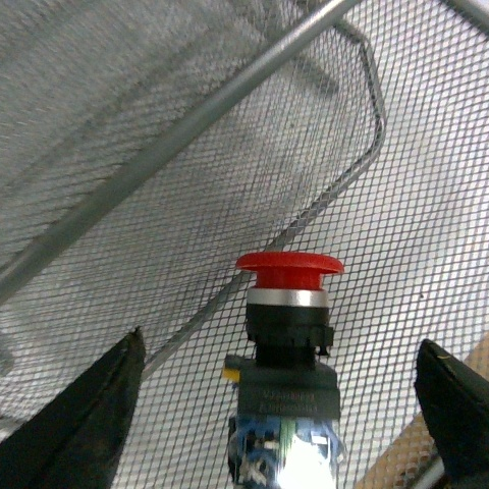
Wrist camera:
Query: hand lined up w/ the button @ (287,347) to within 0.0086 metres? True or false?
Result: False
